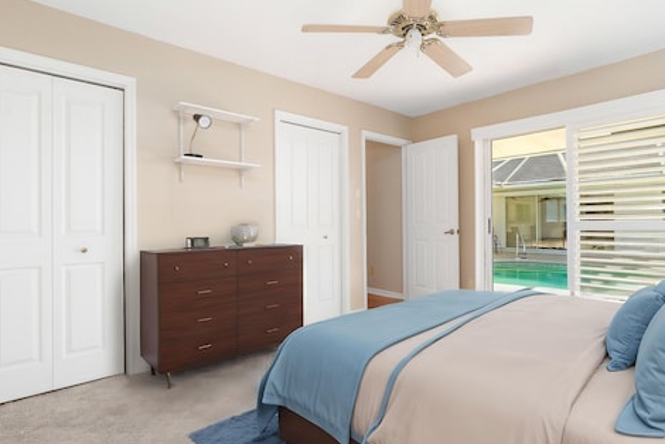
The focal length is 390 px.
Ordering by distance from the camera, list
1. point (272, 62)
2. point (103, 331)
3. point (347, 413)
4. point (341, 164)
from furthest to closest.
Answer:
point (341, 164)
point (272, 62)
point (103, 331)
point (347, 413)

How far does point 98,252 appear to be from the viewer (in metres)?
3.07

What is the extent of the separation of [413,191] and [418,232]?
21.7 inches

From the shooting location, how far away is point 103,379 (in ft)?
10.0

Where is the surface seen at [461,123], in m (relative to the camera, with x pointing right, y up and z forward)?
(1.62, 1.22, 4.64)

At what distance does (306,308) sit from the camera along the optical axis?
165 inches

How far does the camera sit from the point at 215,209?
11.7ft

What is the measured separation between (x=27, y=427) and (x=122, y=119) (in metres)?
2.09

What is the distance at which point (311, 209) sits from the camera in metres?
4.26

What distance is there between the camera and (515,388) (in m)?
1.15

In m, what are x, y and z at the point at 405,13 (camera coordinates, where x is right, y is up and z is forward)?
(0.44, 1.23, 2.25)

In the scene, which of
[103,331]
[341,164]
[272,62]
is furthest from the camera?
[341,164]

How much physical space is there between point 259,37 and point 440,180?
264 centimetres

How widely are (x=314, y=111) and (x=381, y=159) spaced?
187 cm

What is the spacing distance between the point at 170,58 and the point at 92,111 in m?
0.75

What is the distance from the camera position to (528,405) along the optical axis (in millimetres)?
1069

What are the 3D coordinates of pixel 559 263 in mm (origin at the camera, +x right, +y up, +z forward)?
(5976, -1098, 9547)

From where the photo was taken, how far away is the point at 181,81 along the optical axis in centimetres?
342

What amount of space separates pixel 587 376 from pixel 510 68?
10.5 feet

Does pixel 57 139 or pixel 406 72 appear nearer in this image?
pixel 57 139

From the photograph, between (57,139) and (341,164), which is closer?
(57,139)

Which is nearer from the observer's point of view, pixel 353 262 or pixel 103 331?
pixel 103 331

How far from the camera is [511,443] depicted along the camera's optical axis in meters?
1.04
